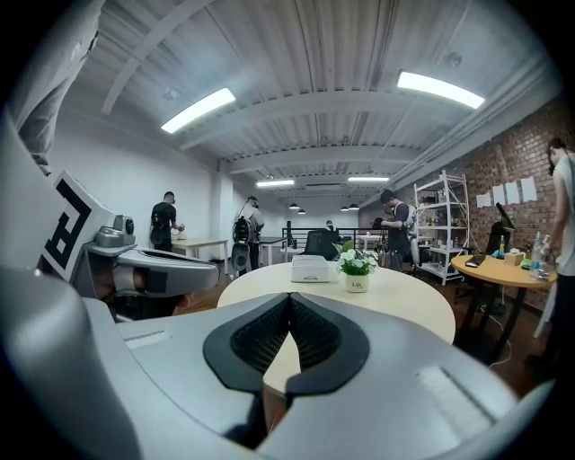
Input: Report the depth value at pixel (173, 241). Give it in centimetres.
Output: Depth: 208.4 cm.
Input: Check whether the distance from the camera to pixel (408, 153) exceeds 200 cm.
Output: Yes
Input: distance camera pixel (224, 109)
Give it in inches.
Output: It's 65.9 in away.
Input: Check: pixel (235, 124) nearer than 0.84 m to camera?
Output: No
